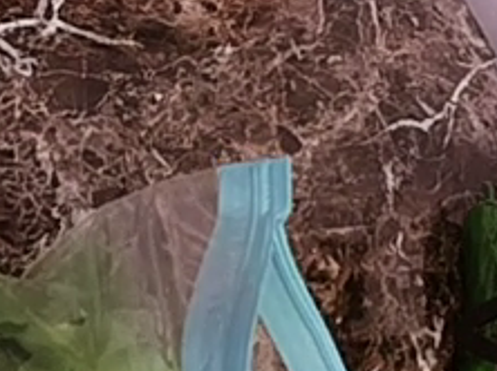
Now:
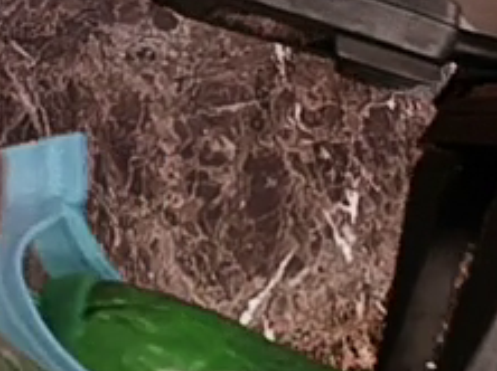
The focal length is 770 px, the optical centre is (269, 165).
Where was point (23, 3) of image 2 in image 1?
[167, 115]
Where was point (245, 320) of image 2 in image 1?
out of view
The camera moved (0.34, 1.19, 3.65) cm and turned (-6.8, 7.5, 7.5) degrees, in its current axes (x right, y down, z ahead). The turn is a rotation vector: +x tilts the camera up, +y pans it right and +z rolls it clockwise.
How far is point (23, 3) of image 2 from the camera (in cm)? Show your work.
Same point in image 1: (167, 115)
Lens distortion: too large to triangulate
Depth: about 29.5 cm
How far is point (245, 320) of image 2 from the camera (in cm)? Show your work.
Same point in image 1: out of view, so can't triangulate
Depth: about 31.1 cm
